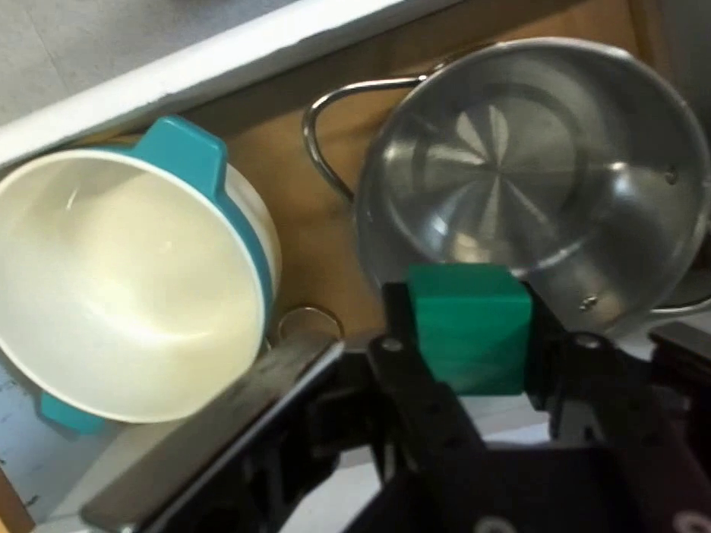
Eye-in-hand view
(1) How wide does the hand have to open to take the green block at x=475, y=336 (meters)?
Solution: Maybe 0.029 m.
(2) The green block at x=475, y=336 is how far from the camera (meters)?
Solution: The green block at x=475, y=336 sits about 0.143 m away.
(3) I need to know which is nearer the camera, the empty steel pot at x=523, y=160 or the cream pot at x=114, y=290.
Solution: The empty steel pot is nearer the lens.
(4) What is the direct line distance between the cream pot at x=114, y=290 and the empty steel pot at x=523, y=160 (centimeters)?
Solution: Around 21.9 cm.
